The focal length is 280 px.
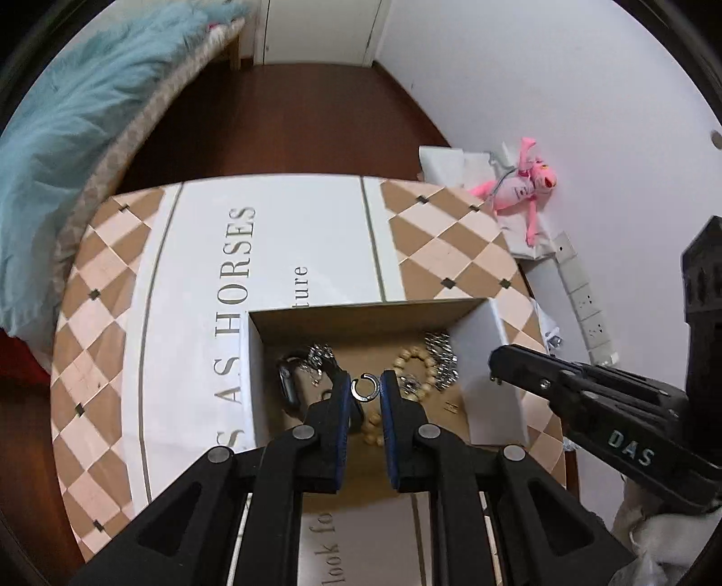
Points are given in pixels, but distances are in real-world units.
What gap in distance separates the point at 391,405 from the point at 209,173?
3.576 ft

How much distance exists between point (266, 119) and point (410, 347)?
51.91 inches

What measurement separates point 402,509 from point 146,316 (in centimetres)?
27.9

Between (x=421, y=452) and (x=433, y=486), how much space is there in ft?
0.040

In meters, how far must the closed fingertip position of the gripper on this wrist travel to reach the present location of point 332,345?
0.098

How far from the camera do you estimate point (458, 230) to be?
12.55 inches

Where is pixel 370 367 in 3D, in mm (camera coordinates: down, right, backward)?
(50, 5, -225)

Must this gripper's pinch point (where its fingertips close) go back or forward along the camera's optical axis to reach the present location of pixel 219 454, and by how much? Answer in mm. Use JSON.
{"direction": "back", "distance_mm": 66}

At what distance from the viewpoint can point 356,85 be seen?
1.368 m

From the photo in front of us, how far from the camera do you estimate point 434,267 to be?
0.286 meters

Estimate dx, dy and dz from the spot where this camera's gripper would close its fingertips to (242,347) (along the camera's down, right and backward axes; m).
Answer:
(-0.012, -0.068, -0.013)

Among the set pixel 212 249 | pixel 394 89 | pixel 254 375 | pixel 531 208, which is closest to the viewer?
pixel 254 375

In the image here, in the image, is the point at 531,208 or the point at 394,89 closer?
the point at 531,208

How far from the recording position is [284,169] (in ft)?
2.987

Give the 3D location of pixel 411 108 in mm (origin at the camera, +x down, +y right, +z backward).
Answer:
(-1149, 279, -1291)

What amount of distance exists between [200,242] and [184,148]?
1.077 metres

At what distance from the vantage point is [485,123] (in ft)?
2.713

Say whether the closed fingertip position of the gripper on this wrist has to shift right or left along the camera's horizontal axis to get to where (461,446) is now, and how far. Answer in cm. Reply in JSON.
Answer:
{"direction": "right", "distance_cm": 2.9}

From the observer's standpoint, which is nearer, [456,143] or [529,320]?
[529,320]

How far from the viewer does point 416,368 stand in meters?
0.233

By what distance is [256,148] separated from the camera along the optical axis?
0.934 m

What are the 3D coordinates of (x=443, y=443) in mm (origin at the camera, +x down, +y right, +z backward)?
(41, 24, -73)

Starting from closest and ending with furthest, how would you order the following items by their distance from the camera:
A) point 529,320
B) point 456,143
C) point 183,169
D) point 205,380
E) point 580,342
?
1. point 205,380
2. point 529,320
3. point 580,342
4. point 183,169
5. point 456,143

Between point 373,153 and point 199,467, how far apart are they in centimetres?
122.2

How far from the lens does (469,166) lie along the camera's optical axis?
792mm

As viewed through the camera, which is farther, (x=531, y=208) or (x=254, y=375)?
(x=531, y=208)

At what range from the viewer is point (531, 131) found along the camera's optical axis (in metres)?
0.641
